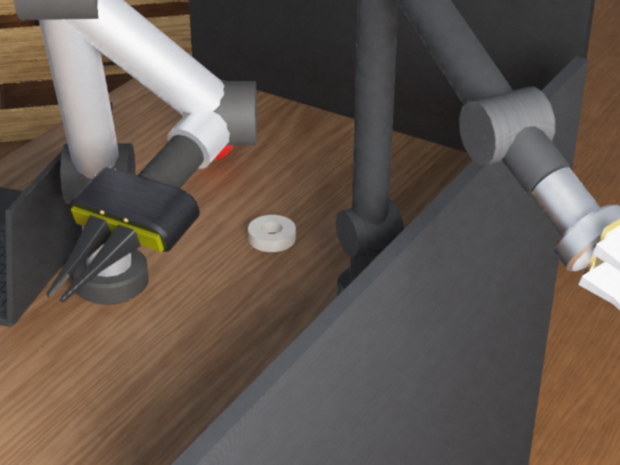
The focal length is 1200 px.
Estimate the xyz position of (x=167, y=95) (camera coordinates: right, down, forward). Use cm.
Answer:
(-16.7, -16.1, 140.7)

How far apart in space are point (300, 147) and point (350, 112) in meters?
0.254

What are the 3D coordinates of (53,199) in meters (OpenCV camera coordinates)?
(-0.345, -0.044, 1.613)

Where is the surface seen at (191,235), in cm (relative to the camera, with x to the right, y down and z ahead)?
(-17.7, 0.5, 178.8)

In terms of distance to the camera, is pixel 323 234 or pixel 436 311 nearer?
pixel 436 311

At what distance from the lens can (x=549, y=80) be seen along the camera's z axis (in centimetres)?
197.3

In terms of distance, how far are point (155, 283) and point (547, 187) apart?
728 mm

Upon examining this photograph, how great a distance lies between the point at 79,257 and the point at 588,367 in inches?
62.75

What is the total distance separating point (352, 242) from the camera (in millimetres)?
1565

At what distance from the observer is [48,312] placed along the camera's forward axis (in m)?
1.634

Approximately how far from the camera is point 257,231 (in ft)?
5.791

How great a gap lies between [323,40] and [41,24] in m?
0.902

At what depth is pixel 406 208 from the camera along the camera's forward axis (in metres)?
1.851

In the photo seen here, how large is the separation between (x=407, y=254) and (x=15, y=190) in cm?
74.5

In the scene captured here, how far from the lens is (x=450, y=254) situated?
1532mm

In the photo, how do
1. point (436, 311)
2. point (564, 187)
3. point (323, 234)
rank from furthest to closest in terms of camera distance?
point (323, 234)
point (436, 311)
point (564, 187)

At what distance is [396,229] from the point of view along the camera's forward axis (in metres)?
1.571

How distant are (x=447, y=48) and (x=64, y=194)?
23.18 inches

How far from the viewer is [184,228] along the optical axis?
1337mm

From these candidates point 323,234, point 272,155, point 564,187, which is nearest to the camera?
point 564,187

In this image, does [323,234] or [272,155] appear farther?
[272,155]

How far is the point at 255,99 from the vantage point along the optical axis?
144.3cm

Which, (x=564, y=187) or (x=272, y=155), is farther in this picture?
(x=272, y=155)
